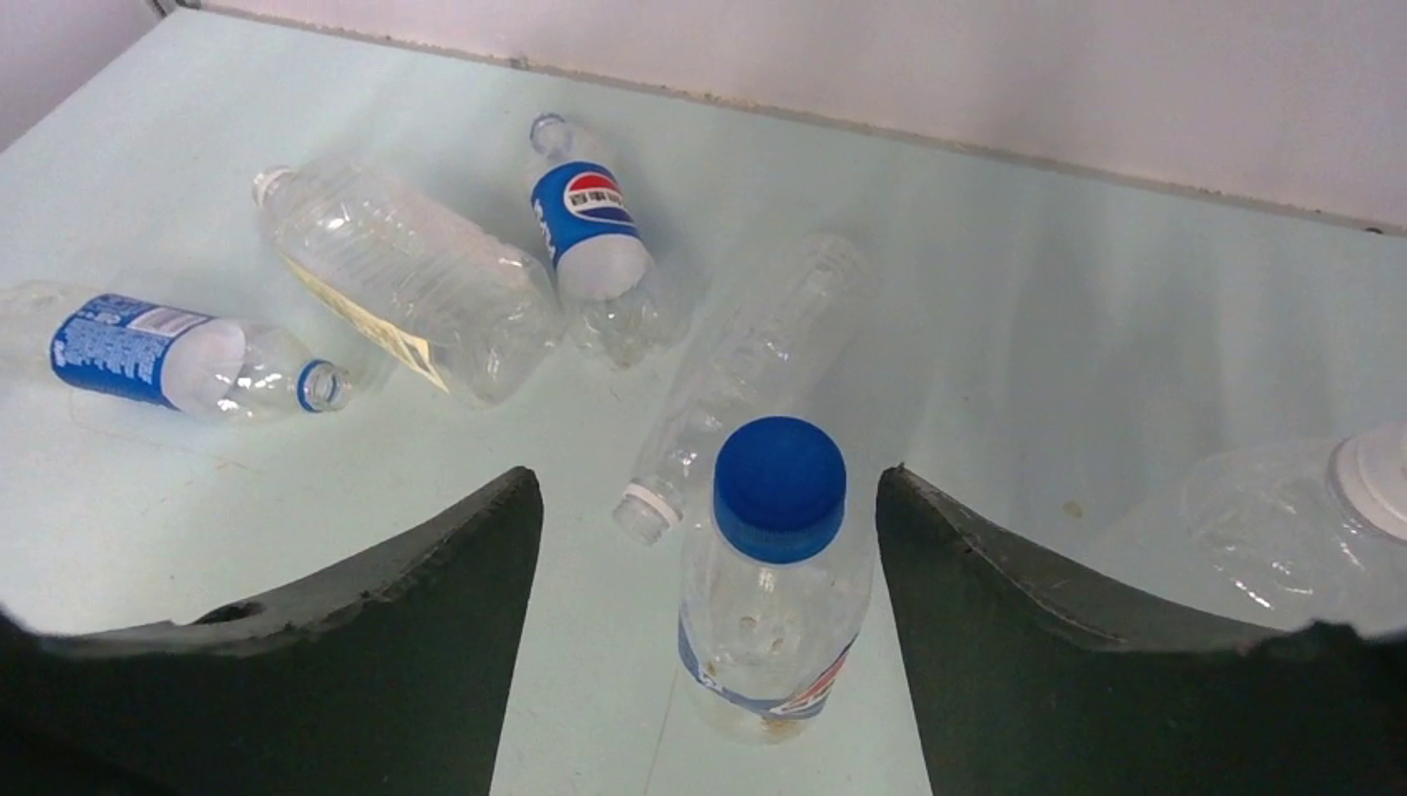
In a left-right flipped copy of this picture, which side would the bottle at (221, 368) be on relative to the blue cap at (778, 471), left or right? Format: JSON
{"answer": "right"}
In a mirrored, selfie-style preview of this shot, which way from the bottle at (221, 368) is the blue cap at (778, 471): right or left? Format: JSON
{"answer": "left"}
